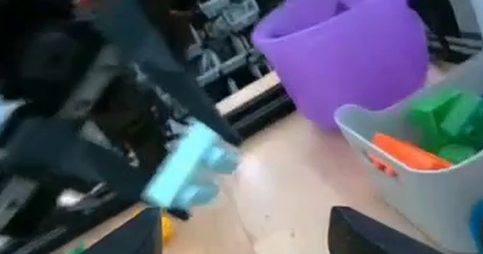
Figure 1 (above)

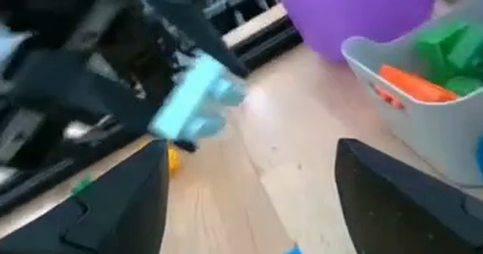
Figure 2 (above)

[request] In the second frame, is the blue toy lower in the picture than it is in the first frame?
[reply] No
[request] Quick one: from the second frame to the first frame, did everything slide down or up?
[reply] Down
